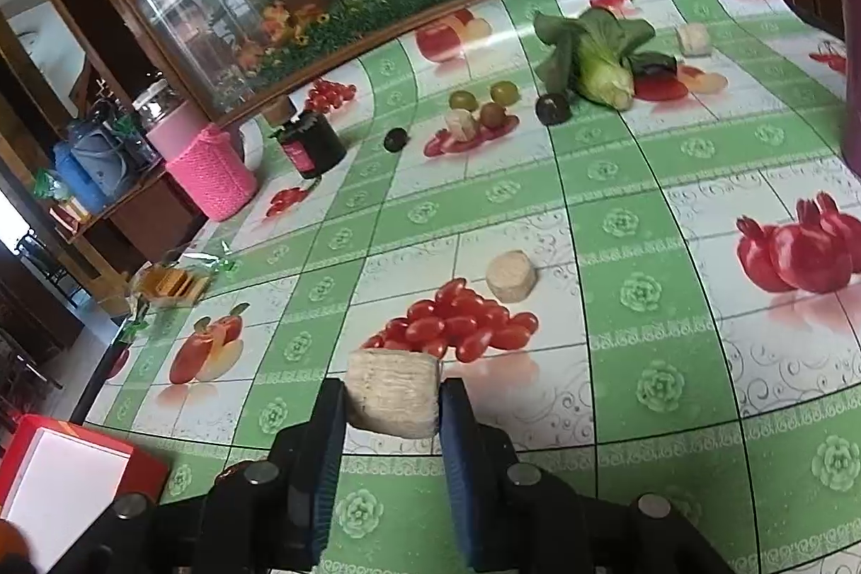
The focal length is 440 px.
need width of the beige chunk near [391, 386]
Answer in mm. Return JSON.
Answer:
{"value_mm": 25}
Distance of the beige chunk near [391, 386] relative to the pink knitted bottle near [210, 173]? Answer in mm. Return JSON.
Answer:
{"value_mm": 430}
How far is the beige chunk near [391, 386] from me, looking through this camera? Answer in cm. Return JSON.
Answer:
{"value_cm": 12}
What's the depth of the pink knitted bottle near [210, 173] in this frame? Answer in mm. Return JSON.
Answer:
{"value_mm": 460}
